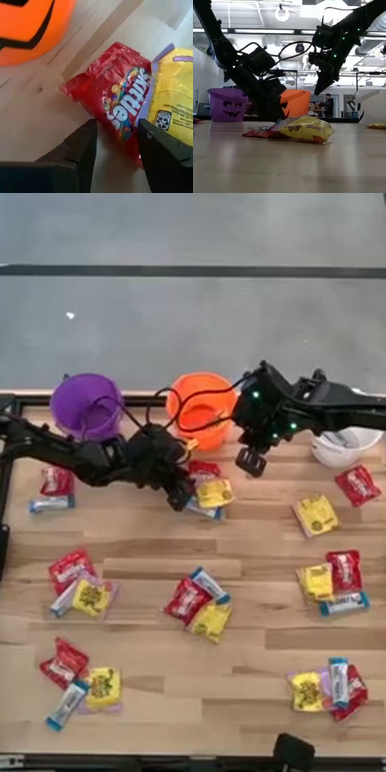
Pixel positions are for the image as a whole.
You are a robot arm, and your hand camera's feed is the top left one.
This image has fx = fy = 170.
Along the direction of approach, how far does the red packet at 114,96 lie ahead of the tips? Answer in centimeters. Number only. 0.6
